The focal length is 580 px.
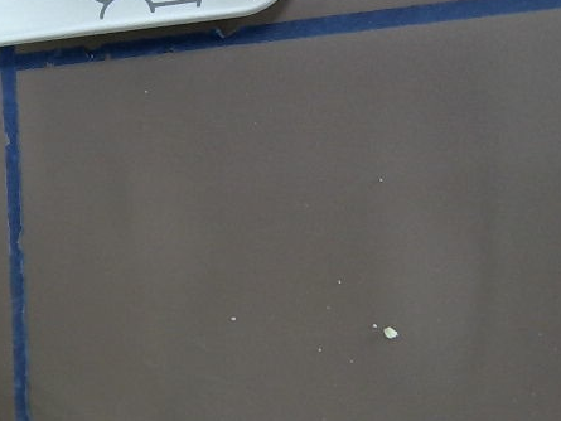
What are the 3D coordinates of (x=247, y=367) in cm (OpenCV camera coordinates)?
(-1.8, 8.5, 32.0)

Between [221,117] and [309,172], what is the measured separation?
57 mm

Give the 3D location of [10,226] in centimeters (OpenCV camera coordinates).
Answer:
(-15.8, 0.9, 33.5)

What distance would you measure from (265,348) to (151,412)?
0.075 meters

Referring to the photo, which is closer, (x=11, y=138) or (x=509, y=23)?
(x=509, y=23)

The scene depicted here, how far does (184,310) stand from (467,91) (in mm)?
189

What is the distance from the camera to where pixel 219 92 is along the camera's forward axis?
316 mm

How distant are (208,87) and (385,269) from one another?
136 mm

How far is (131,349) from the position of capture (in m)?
0.328

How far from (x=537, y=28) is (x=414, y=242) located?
0.404 feet

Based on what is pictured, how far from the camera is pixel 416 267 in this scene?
1.005 ft

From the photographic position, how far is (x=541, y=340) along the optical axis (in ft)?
0.984

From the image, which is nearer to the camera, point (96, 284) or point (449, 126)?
point (449, 126)

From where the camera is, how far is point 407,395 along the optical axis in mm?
310

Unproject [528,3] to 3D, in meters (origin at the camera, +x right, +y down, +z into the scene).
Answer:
(0.124, -0.104, 0.293)

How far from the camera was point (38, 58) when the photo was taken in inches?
12.93

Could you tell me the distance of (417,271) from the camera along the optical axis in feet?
1.005

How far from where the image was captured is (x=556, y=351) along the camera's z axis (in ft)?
0.982

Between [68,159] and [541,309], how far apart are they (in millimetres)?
264

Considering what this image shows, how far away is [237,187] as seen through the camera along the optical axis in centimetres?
31.7

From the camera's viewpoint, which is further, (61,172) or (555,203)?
(61,172)
